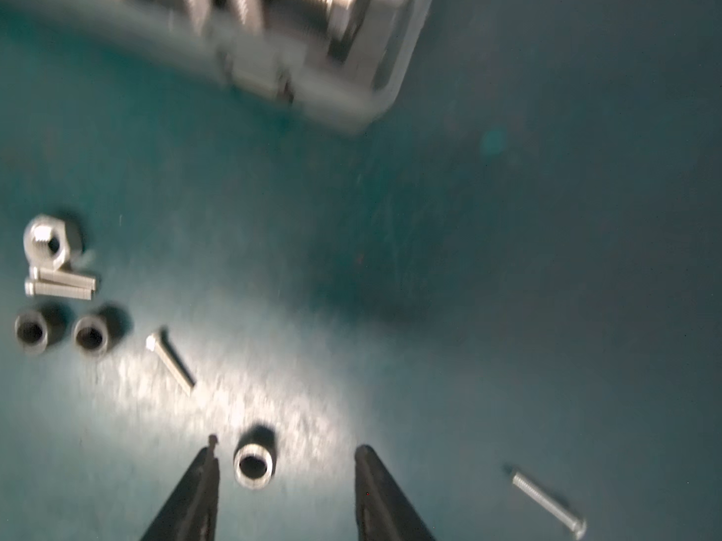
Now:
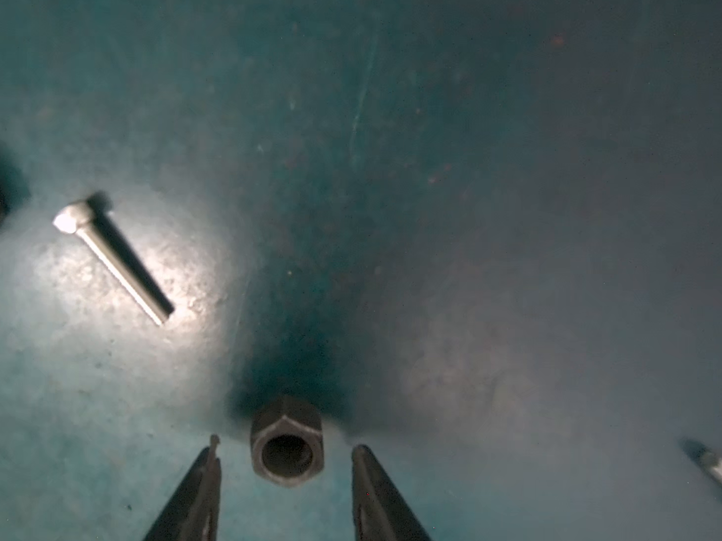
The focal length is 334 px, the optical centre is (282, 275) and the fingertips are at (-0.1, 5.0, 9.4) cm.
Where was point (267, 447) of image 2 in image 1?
[242, 461]
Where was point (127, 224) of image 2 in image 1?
[177, 340]
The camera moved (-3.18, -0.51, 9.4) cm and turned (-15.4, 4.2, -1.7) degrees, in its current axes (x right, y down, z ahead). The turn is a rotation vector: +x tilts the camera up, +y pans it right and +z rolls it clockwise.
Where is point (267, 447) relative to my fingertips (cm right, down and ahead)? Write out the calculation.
Same point in image 1: (242, 461)
Lens distortion: small, but non-square pixels can throw off triangulation
Depth by eye ≈ 9.9 cm
Right of the camera ≈ -0.5 cm
Down from the camera ≈ 4.8 cm
From the fingertips = (right, down, depth) - fingertips = (-0.5, 4.8, 9.9) - (-0.1, 5.0, 9.4) = (-0.4, -0.2, 0.5) cm
Between the fingers? maybe
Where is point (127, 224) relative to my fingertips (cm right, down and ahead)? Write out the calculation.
Same point in image 1: (177, 340)
Lens distortion: small
With the camera's turn undone = (177, 340) rotated by (15.4, -4.2, 1.7) degrees = (150, 246)
Shift in x = 150 - 127 = 23 px
Pixels from centre = 150 - 282 = -132 px
Depth = (focal length · move right - pixels from centre · move ahead) / shift = (334 · (-3.18) - (-132) · 9.4) / 23 = (-1062.12 - (-1240.8)) / 23 = 178.68 / 23 = 7.8 cm
Right of the camera = (x - centre x) · depth / focal length = (127 - 282) · 7.8 / 334 = -3.6 cm
Down from the camera = (y - centre y) · depth / focal length = (224 - 275) · 7.8 / 334 = -1.2 cm
From the fingertips = (right, down, depth) - fingertips = (-3.6, -1.2, 7.8) - (-0.1, 5.0, 9.4) = (-3.5, -6.2, -1.6) cm
Between the fingers? no
